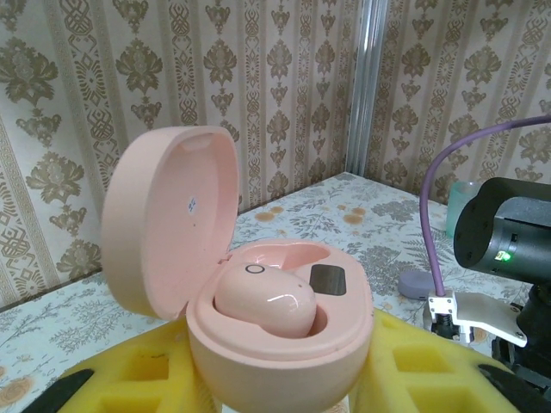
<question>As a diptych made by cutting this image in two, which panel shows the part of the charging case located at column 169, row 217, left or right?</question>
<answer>left</answer>
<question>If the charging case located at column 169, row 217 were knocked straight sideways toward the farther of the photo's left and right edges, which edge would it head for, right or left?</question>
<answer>right</answer>
